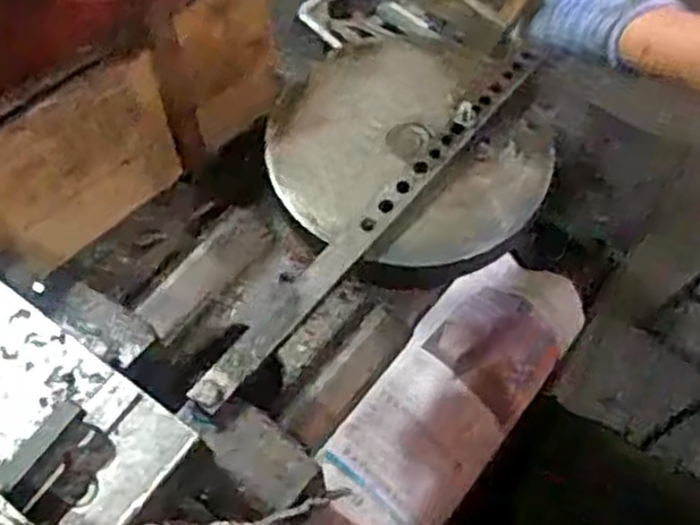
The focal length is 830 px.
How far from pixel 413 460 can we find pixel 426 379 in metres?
0.060

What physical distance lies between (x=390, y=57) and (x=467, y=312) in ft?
0.630

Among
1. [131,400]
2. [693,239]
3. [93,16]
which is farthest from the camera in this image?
[693,239]

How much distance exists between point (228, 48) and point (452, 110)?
0.192 m

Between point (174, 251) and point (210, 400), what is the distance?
0.885 feet

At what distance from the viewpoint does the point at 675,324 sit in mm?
1381

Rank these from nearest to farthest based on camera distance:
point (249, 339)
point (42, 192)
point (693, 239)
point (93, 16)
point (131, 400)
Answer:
point (131, 400)
point (249, 339)
point (93, 16)
point (42, 192)
point (693, 239)

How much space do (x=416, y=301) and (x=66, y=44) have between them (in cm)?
27.8

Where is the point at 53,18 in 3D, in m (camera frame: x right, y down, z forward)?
(-0.183, -0.149, 0.542)

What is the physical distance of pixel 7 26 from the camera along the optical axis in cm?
52.4

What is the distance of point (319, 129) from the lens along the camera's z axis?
1.917 feet

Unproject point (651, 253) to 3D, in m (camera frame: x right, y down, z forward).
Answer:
(0.494, -0.013, 1.358)

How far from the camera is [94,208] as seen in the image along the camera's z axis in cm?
65.7

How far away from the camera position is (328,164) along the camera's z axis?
22.28 inches

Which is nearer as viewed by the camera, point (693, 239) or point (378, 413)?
point (378, 413)

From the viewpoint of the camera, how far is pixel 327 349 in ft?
1.750

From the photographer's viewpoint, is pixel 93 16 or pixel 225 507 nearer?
pixel 225 507

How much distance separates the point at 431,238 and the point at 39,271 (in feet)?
1.024

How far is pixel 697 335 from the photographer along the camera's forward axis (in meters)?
1.378

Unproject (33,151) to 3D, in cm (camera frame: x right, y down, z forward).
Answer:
(-21.6, -7.4, 58.9)

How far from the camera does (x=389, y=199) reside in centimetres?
53.0

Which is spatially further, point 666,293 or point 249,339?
point 666,293

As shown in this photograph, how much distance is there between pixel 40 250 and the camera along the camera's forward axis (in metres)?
0.642
